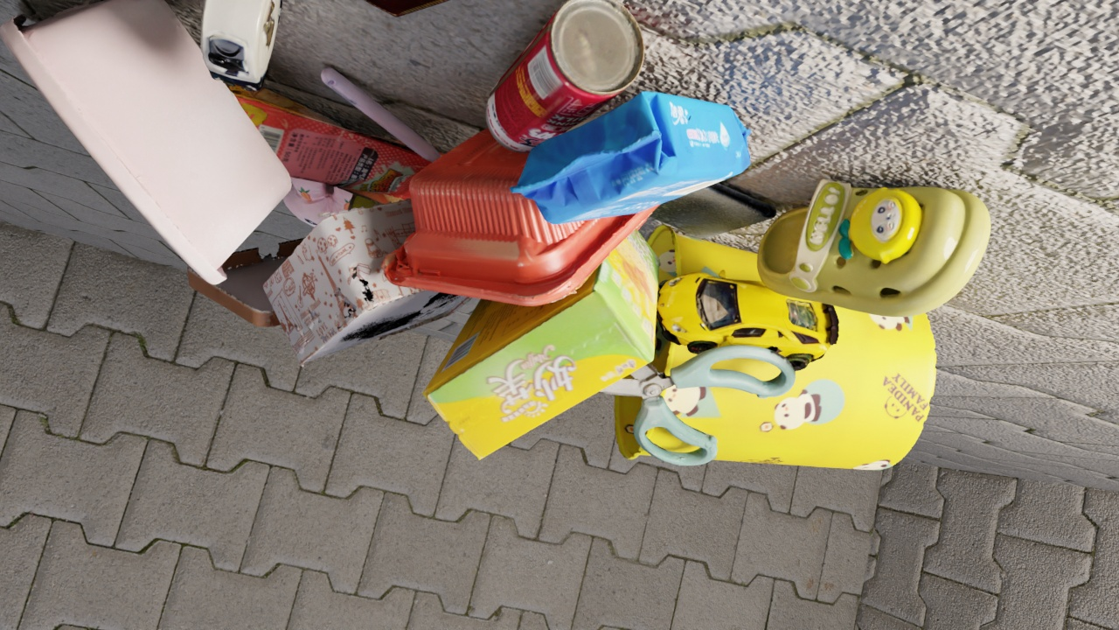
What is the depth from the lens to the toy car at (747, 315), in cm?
65.9
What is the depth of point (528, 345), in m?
0.60
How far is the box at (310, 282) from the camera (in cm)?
71.4
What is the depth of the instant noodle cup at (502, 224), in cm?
57.7
